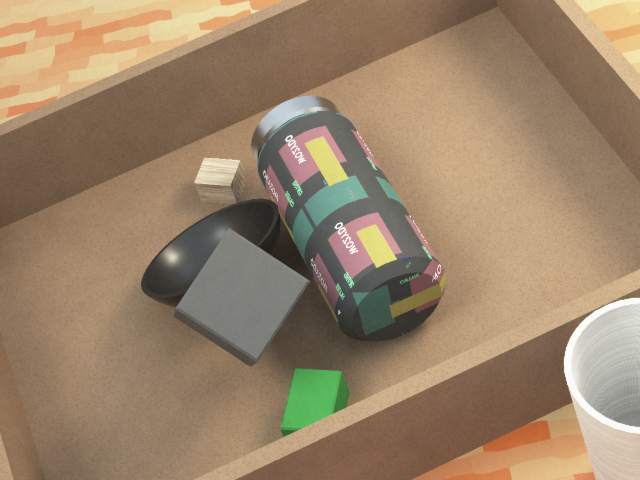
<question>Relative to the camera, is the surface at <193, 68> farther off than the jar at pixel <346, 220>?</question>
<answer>Yep</answer>
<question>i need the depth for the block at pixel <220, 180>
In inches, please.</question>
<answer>32.0</answer>
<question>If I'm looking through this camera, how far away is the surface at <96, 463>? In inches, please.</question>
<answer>28.6</answer>
